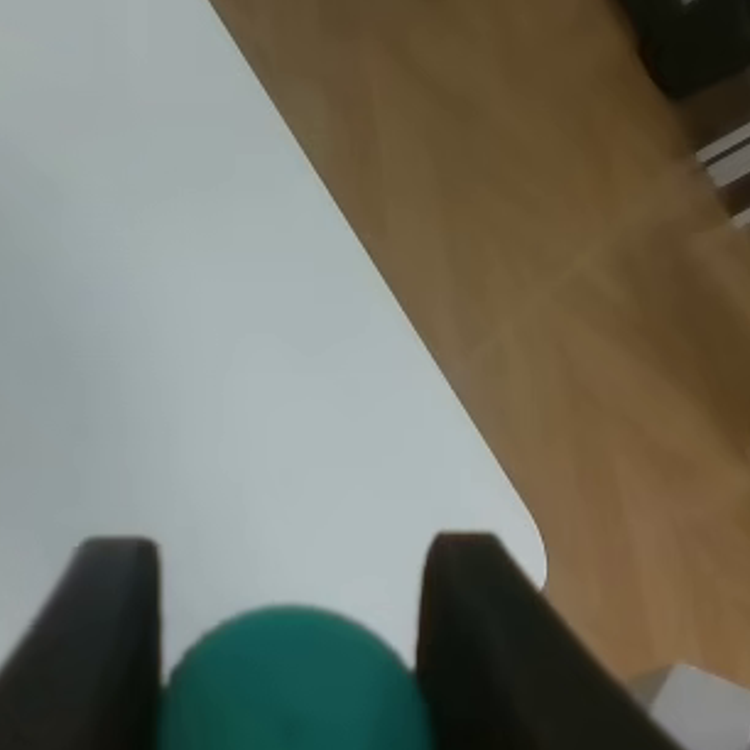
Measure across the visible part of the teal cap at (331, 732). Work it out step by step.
Physical size ≈ 1.9 cm
Edge pixels: (158, 732), (427, 732)
Size in the image = 427 − 158 = 269 px
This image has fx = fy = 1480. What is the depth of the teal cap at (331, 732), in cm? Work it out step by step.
Distance = focal length × physical size ÷ size in the image = 1480 × 1.9 ÷ 269 = 10.5 cm
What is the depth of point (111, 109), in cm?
58.4
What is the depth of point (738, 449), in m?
2.149
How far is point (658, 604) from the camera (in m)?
1.748
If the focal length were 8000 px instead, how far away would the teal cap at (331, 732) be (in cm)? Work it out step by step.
Distance = focal length × physical size ÷ size in the image = 8000 × 1.9 ÷ 269 = 56.5 cm
